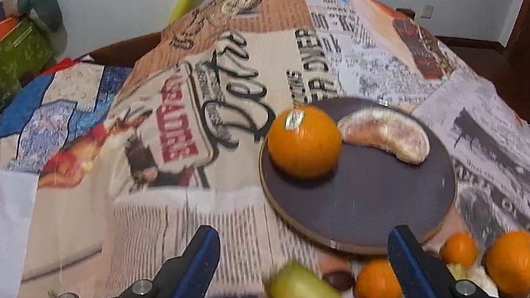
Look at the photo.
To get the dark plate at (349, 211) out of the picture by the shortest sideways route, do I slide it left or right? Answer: right
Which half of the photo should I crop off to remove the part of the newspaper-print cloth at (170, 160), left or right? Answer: left
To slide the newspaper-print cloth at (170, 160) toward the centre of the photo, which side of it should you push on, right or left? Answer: left
